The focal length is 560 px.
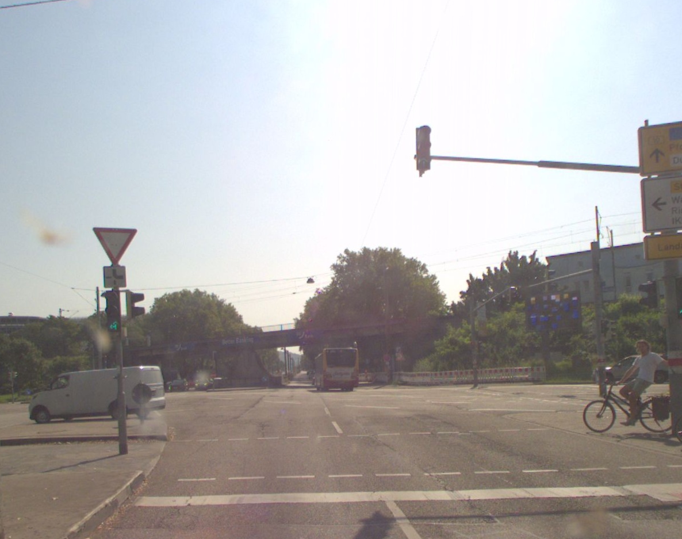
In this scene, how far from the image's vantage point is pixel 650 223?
11.7m

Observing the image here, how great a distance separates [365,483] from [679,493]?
11.8ft

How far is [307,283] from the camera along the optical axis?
40033mm

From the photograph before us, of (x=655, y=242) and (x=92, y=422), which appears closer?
(x=655, y=242)

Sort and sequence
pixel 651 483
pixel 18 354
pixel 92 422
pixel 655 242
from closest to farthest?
pixel 651 483 → pixel 655 242 → pixel 92 422 → pixel 18 354

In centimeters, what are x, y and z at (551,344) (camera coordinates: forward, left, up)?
(4552, -1654, -604)

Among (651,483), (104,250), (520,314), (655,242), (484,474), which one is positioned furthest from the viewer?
(520,314)

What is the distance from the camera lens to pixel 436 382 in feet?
144

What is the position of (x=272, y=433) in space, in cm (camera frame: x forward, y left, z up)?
(1354, 174, -408)

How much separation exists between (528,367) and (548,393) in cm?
1431

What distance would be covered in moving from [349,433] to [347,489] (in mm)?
6600

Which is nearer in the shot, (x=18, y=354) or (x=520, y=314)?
(x=520, y=314)

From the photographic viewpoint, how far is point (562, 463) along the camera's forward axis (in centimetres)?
841

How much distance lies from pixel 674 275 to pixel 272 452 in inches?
2848

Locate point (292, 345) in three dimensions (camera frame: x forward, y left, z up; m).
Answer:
(73.85, 6.70, -10.12)

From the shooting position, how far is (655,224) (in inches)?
461

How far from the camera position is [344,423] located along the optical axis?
15.8 m

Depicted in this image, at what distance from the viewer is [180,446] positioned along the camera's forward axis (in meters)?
11.2

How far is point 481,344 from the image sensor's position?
1626 inches

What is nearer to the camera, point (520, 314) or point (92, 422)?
point (92, 422)

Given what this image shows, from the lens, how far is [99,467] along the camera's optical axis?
28.3ft

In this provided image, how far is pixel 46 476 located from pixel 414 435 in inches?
310

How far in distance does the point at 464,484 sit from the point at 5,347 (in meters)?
81.7
